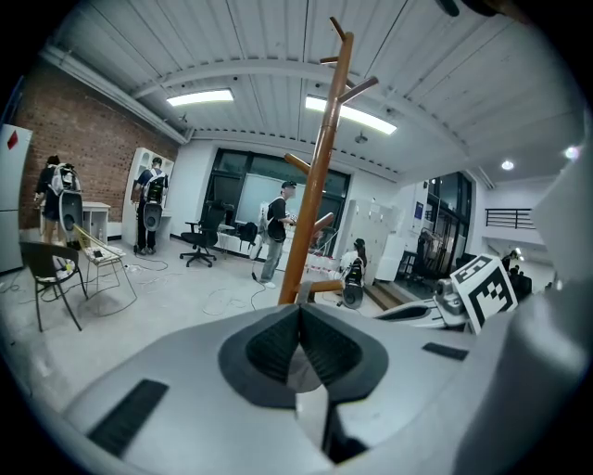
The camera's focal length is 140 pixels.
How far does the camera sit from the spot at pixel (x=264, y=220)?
roughly 1.95 m
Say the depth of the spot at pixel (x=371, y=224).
roughly 2.59 m
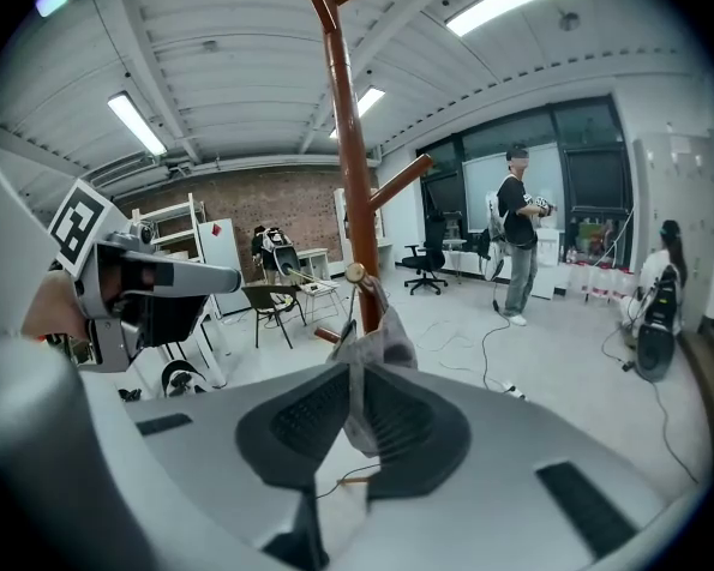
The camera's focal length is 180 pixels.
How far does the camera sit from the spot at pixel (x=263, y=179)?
roughly 2.70 m
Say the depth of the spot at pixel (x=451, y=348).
roughly 1.31 m
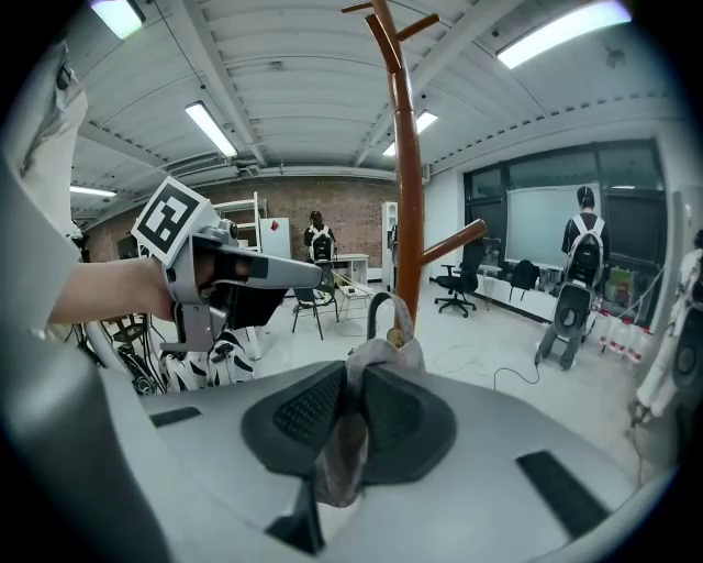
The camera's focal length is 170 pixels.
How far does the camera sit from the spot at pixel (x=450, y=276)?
roughly 2.26 m
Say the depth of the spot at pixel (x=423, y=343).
roughly 1.53 m
